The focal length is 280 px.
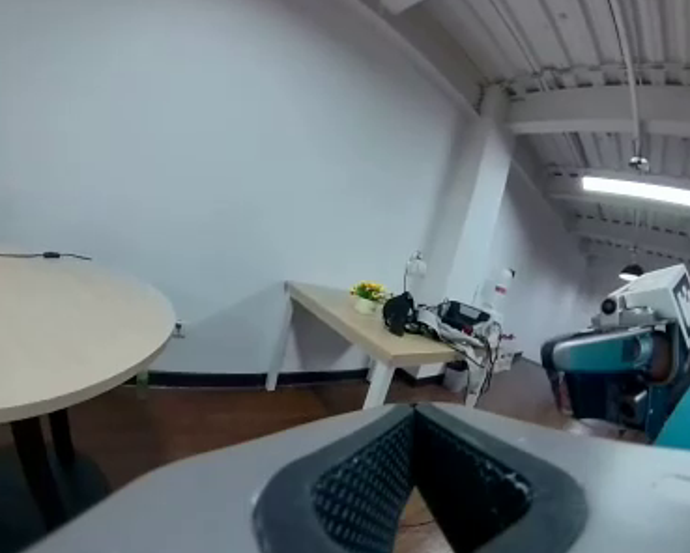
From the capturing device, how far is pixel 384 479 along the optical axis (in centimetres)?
8.1

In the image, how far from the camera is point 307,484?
59mm

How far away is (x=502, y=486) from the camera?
0.056m

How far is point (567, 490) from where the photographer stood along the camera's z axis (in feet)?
0.141

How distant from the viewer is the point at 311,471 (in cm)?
6.5

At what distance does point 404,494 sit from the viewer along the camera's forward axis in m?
0.091

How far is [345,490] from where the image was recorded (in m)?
0.067

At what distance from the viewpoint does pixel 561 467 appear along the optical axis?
51mm
